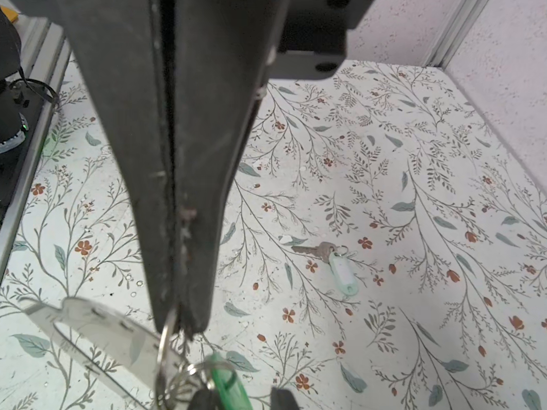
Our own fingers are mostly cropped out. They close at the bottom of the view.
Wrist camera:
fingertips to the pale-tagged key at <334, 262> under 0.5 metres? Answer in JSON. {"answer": true}
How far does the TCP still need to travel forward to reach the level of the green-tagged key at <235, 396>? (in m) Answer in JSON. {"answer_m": 0.005}
